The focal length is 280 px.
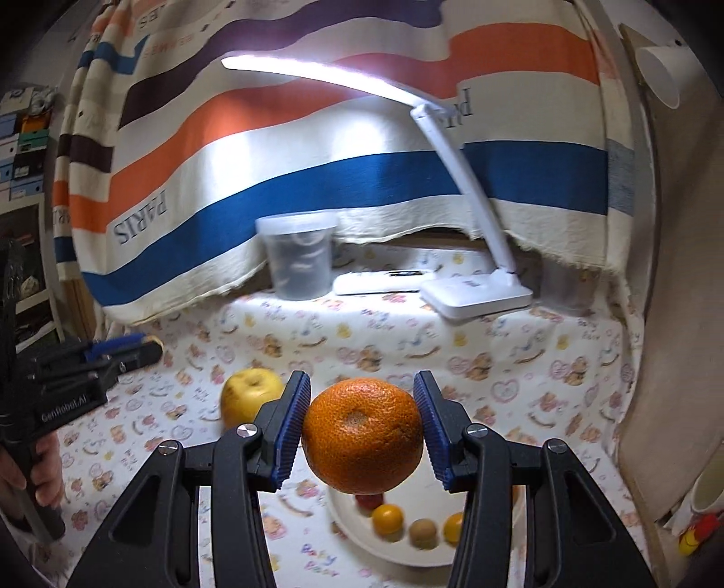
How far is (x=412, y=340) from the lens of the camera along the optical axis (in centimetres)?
30.7

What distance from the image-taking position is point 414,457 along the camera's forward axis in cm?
9.1

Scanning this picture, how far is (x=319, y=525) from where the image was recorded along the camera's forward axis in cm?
19.2

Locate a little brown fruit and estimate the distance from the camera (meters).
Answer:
(423, 534), 0.162 meters

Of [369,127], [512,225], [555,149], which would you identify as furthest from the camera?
[369,127]

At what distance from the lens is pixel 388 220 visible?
1.093ft

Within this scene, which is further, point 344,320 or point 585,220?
point 344,320

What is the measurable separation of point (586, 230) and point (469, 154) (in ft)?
0.48

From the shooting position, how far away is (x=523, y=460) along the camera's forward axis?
0.06 metres

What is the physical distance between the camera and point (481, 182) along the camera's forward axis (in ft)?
0.84

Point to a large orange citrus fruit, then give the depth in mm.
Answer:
[362,437], 86 mm

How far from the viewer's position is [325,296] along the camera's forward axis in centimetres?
35.6

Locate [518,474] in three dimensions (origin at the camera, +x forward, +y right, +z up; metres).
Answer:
(0.059, 0.045, -0.048)

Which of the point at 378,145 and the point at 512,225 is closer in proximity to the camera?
the point at 512,225

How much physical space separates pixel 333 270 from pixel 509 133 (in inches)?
11.78

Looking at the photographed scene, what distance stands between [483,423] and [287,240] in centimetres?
33.1

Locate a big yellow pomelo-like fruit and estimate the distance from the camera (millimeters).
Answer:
(249, 398), 277 millimeters

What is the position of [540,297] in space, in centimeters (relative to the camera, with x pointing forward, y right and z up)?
(31.0, 23.3, 1.0)

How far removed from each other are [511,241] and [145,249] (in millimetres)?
505

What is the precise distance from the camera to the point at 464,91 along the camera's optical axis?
22.2cm
